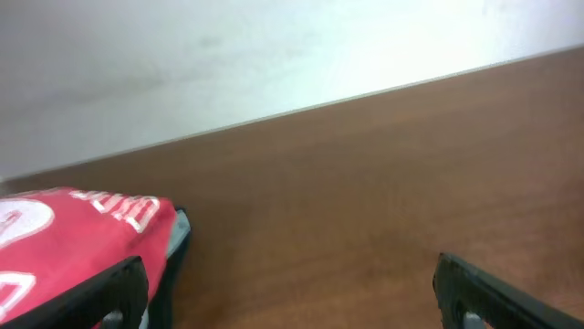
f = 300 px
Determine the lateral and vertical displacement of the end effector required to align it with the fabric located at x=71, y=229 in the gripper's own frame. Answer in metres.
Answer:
left: 0.173, down: 0.075
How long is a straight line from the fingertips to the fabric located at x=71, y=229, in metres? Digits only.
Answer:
0.220
